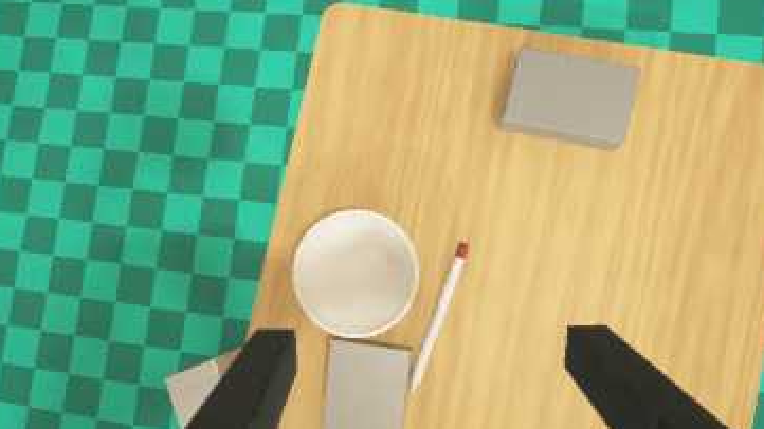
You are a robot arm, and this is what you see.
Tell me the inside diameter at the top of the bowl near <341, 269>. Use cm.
8.6cm
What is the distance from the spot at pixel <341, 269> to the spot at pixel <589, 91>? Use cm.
22.0cm
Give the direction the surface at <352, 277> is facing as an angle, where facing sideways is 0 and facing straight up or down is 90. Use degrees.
90 degrees
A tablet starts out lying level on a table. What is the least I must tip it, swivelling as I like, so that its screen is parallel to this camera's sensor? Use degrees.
10 degrees
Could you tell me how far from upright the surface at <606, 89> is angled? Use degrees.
90 degrees
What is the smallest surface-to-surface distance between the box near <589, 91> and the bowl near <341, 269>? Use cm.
10.7cm
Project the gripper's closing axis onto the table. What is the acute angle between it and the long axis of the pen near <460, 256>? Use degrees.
69 degrees
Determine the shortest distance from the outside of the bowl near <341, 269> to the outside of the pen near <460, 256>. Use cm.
2.5cm
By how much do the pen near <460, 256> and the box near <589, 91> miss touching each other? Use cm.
9.1cm
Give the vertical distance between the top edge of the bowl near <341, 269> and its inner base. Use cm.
2.6cm
